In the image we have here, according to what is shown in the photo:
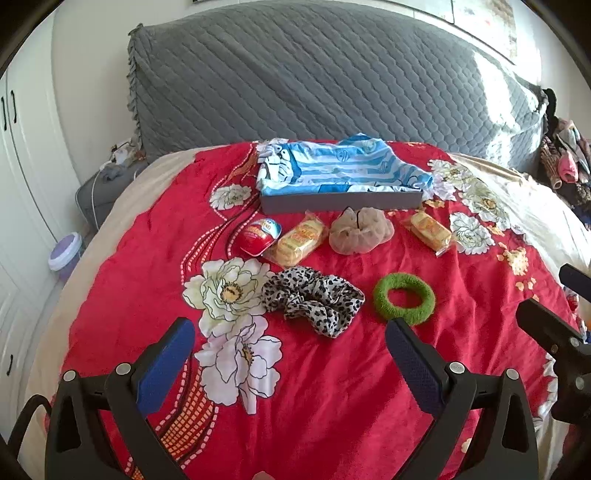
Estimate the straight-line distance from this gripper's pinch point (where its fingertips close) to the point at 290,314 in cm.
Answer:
10.6

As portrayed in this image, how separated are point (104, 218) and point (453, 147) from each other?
1500mm

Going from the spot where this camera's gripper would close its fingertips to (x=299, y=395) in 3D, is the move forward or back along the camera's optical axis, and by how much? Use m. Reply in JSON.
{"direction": "forward", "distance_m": 0.056}

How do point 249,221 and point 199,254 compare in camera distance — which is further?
point 249,221

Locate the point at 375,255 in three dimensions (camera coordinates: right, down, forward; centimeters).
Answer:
(11.6, 0.3, 30.3)

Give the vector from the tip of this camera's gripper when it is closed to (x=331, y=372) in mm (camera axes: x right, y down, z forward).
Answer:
(39, 82, 67)

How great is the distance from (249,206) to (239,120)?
0.458 metres

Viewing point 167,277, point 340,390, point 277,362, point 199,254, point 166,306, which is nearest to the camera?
point 340,390

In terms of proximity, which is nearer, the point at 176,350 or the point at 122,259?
the point at 176,350

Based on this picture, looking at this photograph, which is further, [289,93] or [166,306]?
[289,93]

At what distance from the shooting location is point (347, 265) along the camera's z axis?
29.5 centimetres

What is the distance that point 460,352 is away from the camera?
17.9 cm

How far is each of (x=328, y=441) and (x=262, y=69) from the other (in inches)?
34.41

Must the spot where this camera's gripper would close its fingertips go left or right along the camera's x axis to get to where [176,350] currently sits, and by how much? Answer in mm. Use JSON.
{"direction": "left", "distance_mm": 50}

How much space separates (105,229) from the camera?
15.59 inches

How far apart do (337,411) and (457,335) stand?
15.8 cm

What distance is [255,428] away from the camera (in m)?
0.161

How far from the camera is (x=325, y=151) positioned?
51.5 cm

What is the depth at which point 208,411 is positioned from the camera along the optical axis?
0.549 feet

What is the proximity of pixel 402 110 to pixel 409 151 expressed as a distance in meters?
0.237

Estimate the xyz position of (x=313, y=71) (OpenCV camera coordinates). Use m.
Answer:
(0.072, -0.592, 0.570)

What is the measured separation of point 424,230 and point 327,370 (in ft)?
0.804

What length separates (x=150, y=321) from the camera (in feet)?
0.757

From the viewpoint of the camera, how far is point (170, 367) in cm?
7.7

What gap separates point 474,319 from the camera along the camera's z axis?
0.686ft

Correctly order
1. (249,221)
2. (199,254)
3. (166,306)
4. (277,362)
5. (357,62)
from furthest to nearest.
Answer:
1. (357,62)
2. (249,221)
3. (199,254)
4. (166,306)
5. (277,362)

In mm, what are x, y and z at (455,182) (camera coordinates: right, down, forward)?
(399, -171, 432)
